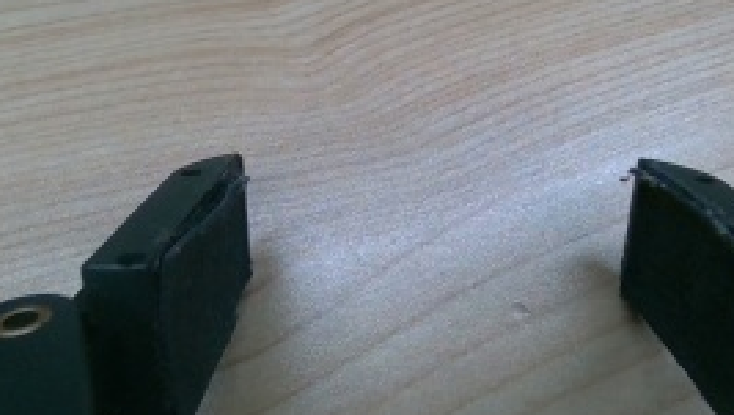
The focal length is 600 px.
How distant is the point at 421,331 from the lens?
0.336 ft

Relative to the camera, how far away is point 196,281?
0.076 metres

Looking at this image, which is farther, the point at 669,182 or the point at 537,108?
the point at 537,108

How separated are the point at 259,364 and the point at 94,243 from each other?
0.038m

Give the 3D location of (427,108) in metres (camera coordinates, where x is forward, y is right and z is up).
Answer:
(0.122, 0.012, 0.020)

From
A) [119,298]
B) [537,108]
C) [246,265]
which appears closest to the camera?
[119,298]

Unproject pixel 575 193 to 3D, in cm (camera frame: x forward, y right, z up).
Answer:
(11.3, 4.0, 0.3)

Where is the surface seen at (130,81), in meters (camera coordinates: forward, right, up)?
(0.126, -0.050, 0.027)

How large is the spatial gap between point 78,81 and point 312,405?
8.4 centimetres

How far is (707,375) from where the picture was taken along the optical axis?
0.072 metres

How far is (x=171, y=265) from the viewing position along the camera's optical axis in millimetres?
69

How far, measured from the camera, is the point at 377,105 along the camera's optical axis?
0.401 feet

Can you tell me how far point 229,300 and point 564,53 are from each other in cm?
8.8

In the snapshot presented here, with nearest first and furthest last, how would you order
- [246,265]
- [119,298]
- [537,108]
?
[119,298] → [246,265] → [537,108]

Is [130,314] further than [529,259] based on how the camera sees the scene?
No

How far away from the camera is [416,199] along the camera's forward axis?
0.113 metres

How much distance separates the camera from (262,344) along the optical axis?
102 millimetres

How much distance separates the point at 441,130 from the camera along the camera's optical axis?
0.392 ft

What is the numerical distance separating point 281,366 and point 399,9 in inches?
3.22

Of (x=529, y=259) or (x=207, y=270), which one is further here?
(x=529, y=259)

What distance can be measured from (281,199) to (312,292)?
19mm

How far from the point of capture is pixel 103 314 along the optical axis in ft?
0.220
